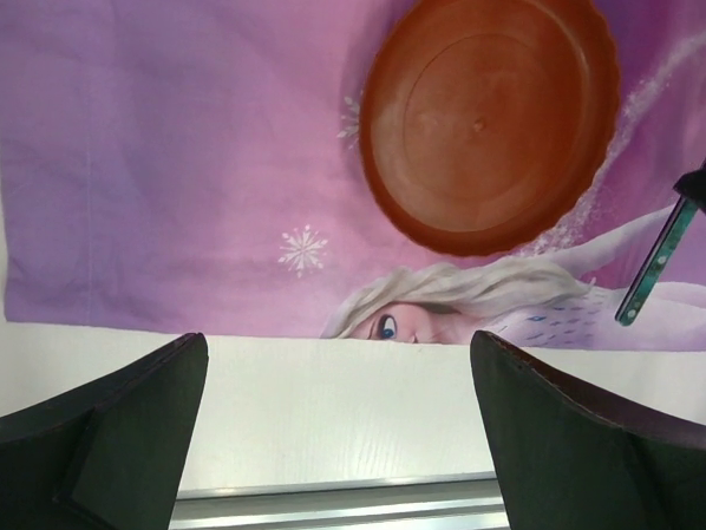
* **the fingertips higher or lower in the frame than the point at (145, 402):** higher
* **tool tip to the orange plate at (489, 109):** 8.8 in
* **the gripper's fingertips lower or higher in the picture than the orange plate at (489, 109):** lower
